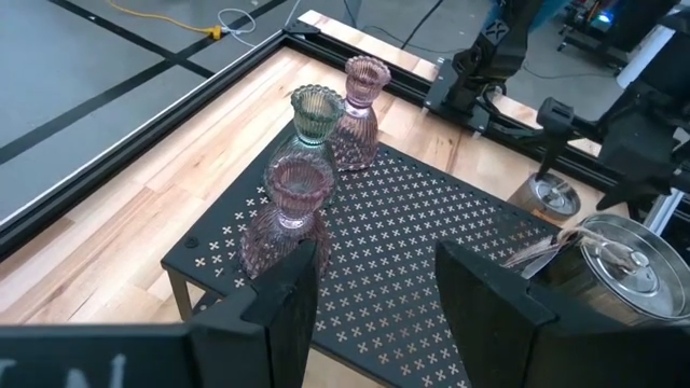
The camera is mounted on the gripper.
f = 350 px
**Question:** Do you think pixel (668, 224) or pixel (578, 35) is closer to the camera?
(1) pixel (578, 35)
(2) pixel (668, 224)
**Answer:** 2

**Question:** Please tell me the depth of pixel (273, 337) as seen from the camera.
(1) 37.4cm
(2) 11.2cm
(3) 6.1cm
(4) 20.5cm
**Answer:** 3

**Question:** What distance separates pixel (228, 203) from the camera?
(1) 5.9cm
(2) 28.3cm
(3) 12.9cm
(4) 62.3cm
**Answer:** 2

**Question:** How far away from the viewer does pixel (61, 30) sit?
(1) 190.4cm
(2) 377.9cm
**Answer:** 1

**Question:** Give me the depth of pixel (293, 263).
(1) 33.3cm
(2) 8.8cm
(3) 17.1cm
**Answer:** 2

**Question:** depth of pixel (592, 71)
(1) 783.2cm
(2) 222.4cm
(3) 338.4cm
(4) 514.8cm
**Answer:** 3

